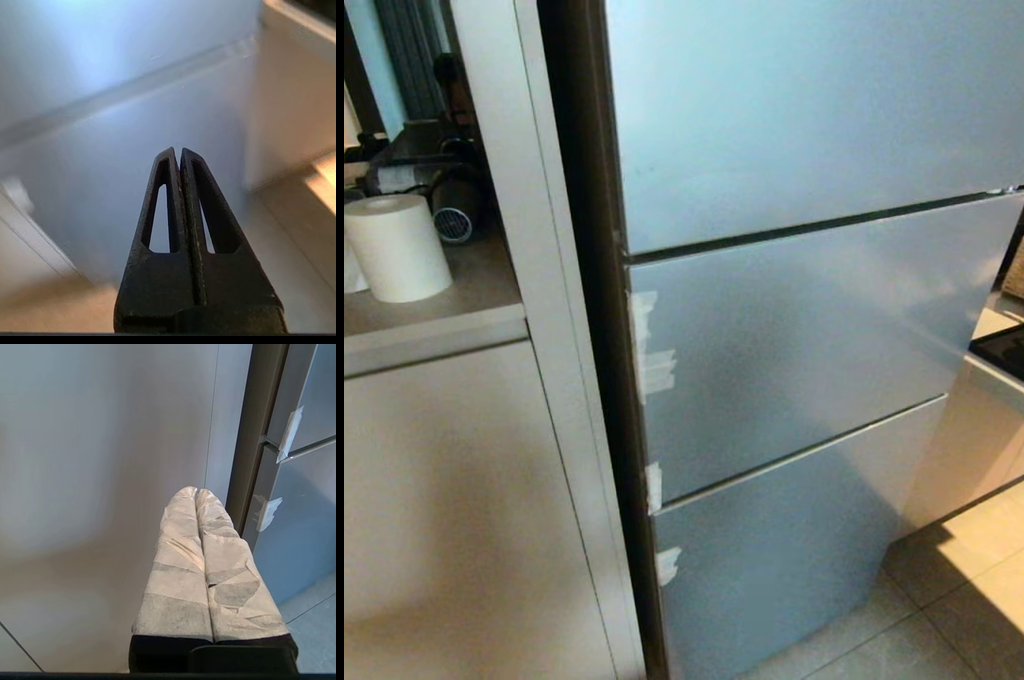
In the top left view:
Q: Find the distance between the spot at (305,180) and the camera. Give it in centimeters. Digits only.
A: 139.4
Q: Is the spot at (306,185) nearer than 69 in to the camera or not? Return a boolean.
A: true
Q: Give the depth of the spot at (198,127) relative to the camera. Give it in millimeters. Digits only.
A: 796
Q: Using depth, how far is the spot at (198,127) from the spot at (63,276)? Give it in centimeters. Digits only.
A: 77.0
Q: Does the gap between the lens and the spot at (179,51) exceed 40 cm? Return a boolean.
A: true
